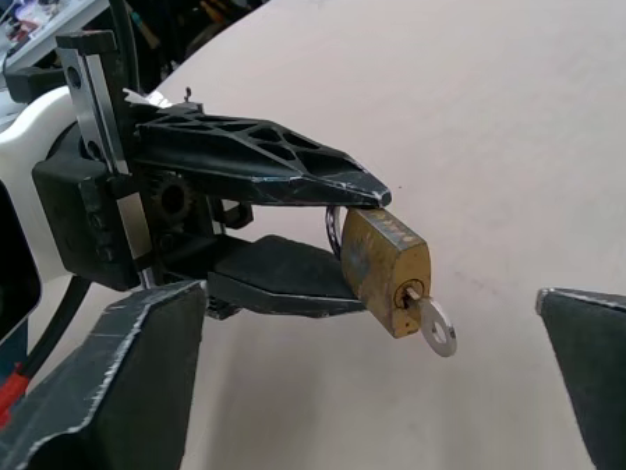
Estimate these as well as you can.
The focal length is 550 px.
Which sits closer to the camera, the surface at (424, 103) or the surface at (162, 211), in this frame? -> The surface at (162, 211).
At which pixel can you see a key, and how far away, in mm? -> (431, 322), 123 millimetres
